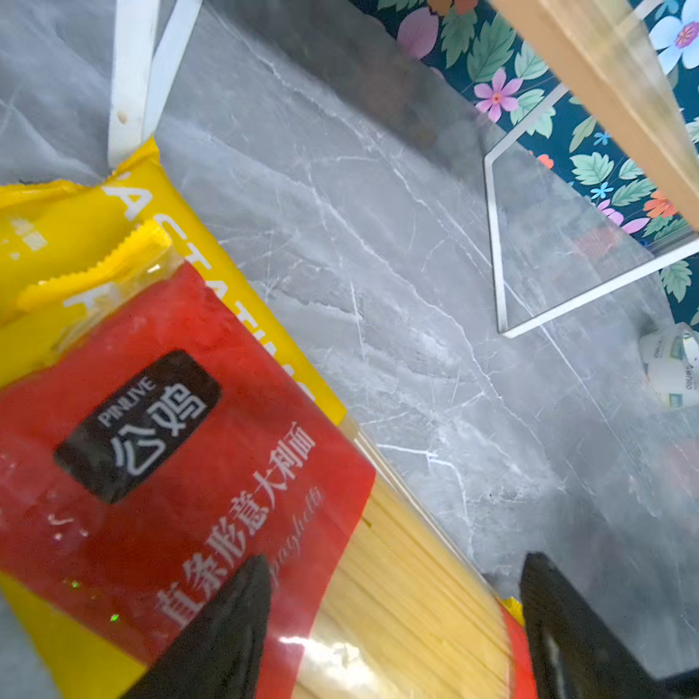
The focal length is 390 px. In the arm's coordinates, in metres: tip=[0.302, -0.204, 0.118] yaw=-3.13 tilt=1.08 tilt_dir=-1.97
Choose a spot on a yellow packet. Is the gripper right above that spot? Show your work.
Yellow packet: pixel (13, 236)
Going straight down, the gripper lands at: (299, 578)
Offset right in the image ≈ -0.109 m
Offset up in the image ≈ 0.102 m
Image right, in the arm's axes = (cos(yaw), sin(yaw)) = (cos(-3.13), sin(-3.13)) = (-1.000, -0.012)
Image up, in the arm's axes = (-sin(yaw), cos(yaw)) = (0.012, -1.000)
Move = offset right × image right + offset up × image up = -0.109 × (-1.000, -0.012) + 0.102 × (0.012, -1.000) = (0.110, -0.101) m
Target = tip + move = (0.302, -0.204) + (0.110, -0.101) = (0.412, -0.305) m
Distance to move = √(0.110² + (-0.101)²) = 0.149 m
Lined up (within 0.02 m)? 0.149 ≥ 0.02, so no
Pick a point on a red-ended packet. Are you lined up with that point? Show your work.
Red-ended packet: pixel (156, 462)
Going straight down, the gripper lands at: (299, 578)
Offset right in the image ≈ -0.051 m
Offset up in the image ≈ 0.029 m
Image right, in the arm's axes = (cos(yaw), sin(yaw)) = (cos(-3.13), sin(-3.13)) = (-1.000, -0.012)
Image up, in the arm's axes = (-sin(yaw), cos(yaw)) = (0.012, -1.000)
Move = offset right × image right + offset up × image up = -0.051 × (-1.000, -0.012) + 0.029 × (0.012, -1.000) = (0.051, -0.028) m
Target = tip + move = (0.302, -0.204) + (0.051, -0.028) = (0.353, -0.232) m
Distance to move = √(0.051² + (-0.028)²) = 0.058 m
Lined up (within 0.02 m)? 0.058 ≥ 0.02, so no
